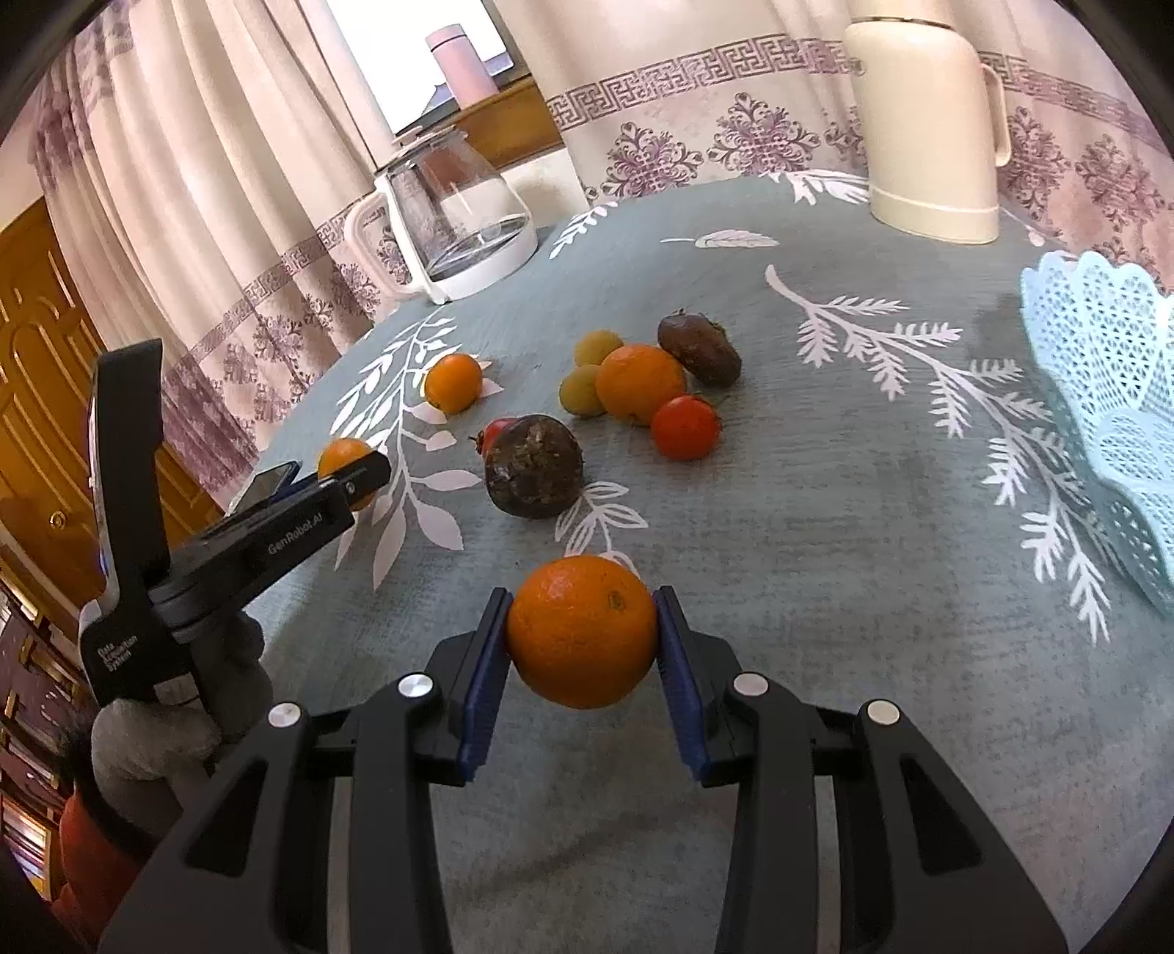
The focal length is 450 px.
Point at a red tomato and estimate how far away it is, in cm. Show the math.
Pixel: (687, 428)
Endpoints: (657, 445), (715, 413)
Span in the image = √((715 − 657)² + (445 − 413)²) = 66 px
Actual span ≈ 2.7 cm
Distance from the camera = focal length × actual span / span in the image = 450 × 2.7 / 66 = 18.4 cm
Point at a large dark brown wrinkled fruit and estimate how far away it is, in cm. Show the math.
Pixel: (536, 459)
Endpoints: (534, 414), (534, 518)
Span in the image = 518 − 414 = 104 px
Actual span ≈ 4.3 cm
Distance from the camera = focal length × actual span / span in the image = 450 × 4.3 / 104 = 18.6 cm
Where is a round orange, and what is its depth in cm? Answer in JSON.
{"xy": [580, 627], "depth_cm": 9.9}
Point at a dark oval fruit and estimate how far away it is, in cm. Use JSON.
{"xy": [698, 343], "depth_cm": 18.6}
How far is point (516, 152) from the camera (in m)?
0.531
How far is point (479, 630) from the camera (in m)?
0.096
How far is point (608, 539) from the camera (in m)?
0.170
